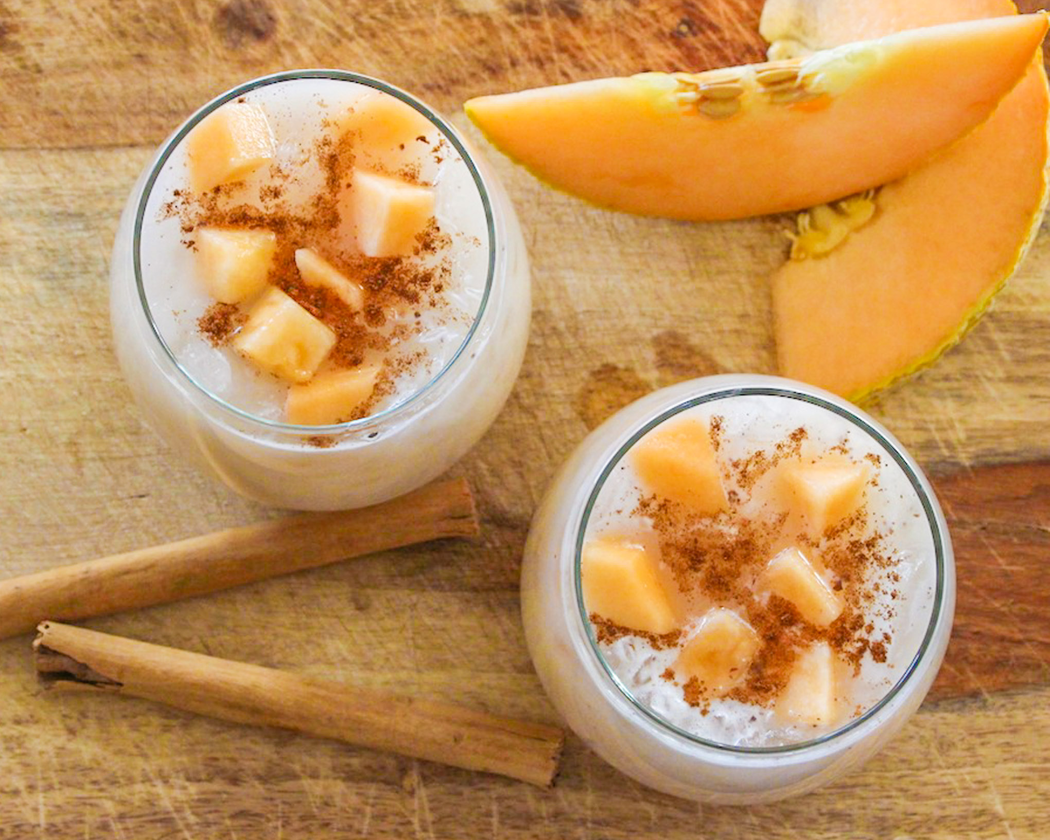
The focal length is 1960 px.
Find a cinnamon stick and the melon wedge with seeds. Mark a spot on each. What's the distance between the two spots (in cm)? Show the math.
Cinnamon stick: pixel (297, 701), depth ≈ 44.2 cm
Melon wedge with seeds: pixel (764, 124), depth ≈ 43.7 cm
Gap in the image plane ≈ 16.6 cm
Depth gap = 44.2 - 43.7 = 0.5 cm
Distance = sqrt(gap in the image plane^2 + depth gap^2) = sqrt(16.6^2 + 0.5^2) = 16.6 cm
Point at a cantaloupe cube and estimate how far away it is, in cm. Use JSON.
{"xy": [681, 465], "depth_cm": 38.2}
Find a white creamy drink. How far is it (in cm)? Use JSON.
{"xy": [739, 590], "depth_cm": 38.2}
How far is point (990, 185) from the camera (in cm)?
44.2
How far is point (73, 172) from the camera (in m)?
0.463
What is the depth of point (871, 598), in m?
0.387
